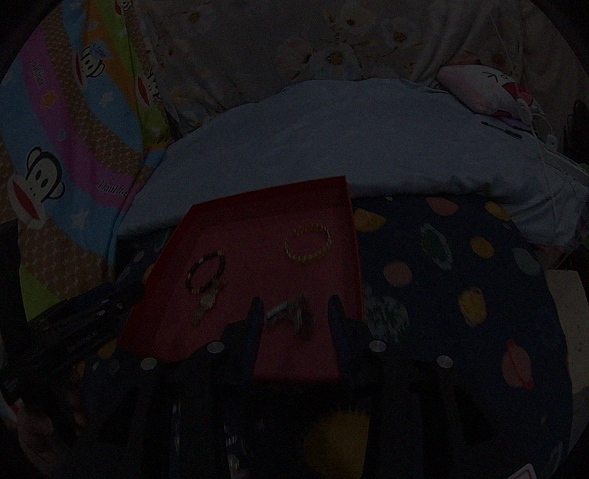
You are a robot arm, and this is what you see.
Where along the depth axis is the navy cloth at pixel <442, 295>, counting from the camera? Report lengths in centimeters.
18.4
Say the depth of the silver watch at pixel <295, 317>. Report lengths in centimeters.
19.2
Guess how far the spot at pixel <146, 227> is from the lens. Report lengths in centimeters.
38.2
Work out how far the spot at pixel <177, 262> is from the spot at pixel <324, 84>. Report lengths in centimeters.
90.5
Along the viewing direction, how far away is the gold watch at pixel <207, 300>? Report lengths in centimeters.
24.3
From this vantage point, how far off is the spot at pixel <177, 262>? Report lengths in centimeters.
29.1
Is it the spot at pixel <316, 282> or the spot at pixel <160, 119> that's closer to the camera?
spot at pixel <316, 282>
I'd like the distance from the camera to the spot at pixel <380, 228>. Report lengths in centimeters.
26.2
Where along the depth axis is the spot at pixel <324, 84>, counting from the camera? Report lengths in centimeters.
77.7
